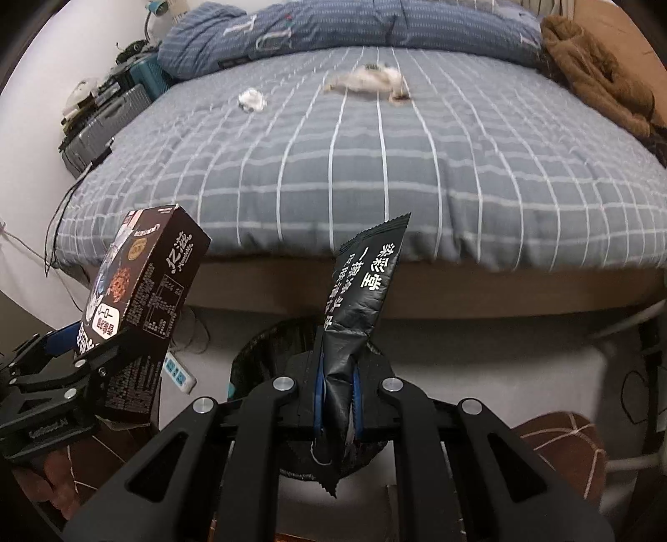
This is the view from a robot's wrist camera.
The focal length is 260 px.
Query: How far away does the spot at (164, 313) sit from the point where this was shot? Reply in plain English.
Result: Close to 133 mm.
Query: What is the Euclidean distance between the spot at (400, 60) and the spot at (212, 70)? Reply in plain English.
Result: Just about 806 mm.
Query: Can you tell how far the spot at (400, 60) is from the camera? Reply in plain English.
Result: The spot at (400, 60) sits about 486 mm away.
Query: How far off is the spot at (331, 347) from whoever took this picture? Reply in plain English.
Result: 93 mm.
